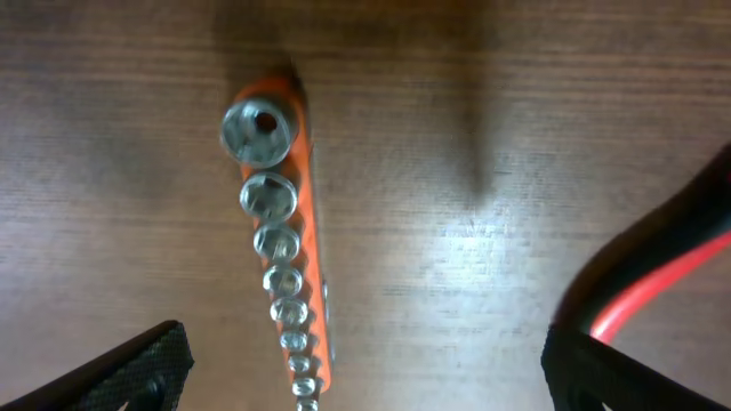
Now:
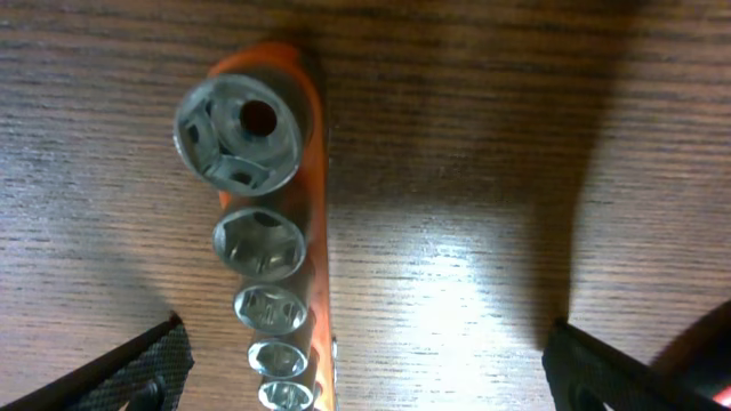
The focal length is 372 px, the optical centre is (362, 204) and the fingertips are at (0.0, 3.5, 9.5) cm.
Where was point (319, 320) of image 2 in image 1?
[310, 260]
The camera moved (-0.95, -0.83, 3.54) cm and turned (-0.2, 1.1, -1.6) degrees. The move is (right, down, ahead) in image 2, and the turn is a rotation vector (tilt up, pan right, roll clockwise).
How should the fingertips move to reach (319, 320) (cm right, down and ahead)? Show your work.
Same point in image 1: (310, 260)
Lens distortion: small
Without the rotation = (310, 260) rotated by (0.2, -1.1, 1.6) degrees = (301, 257)
Parallax in y = 257 - 320 = -63 px
Pixels from centre = 257 - 204 = 53 px
Depth = (focal length * move down - pixels from centre * move ahead) / parallax = (372 * (-0.83) - 53 * 3.54) / (-63) = (-308.76 - 187.62) / (-63) = -496.38 / (-63) = 7.9 cm
Right of the camera = (x - centre x) * depth / focal length = (319 - 362) * 7.9 / 372 = -0.9 cm
Down from the camera = (y - centre y) * depth / focal length = (320 - 204) * 7.9 / 372 = 2.5 cm
From the fingertips = (right, down, depth) - fingertips = (-0.9, 2.5, 7.9) - (0.0, 3.5, 9.5) = (-0.9, -1.0, -1.6) cm
Between the fingers? maybe
